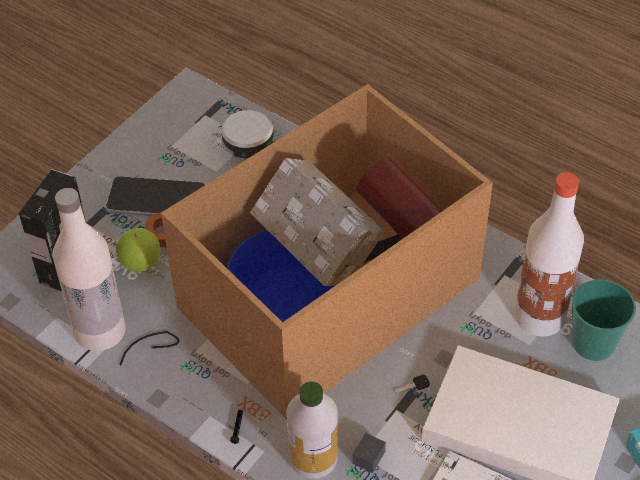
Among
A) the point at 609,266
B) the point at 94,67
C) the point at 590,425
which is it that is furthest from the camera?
the point at 94,67

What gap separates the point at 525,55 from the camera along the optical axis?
3.45 metres

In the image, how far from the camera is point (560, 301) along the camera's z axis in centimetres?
185.6

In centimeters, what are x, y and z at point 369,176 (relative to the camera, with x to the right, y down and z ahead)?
(6.9, -8.9, 182.8)

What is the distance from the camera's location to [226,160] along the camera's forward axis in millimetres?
2146

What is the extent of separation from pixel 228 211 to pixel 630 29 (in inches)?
77.43

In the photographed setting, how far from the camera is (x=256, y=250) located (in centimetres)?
194.3

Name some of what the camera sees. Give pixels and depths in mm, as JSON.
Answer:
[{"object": "bottle", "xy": [86, 278], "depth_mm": 1778}, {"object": "cup", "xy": [601, 313], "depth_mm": 1903}]

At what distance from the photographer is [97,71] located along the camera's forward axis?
343.6 centimetres

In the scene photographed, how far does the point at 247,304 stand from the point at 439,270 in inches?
12.33

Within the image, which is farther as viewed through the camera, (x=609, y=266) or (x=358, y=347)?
(x=609, y=266)

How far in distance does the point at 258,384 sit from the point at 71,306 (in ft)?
0.94

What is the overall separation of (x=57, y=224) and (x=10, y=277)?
0.523ft

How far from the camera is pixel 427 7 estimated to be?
140.88 inches

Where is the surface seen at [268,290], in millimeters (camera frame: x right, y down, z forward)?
(-78, 76, 1968)

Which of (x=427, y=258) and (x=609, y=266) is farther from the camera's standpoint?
(x=609, y=266)

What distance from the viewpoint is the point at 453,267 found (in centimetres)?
189.8

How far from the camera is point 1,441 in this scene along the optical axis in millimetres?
2736
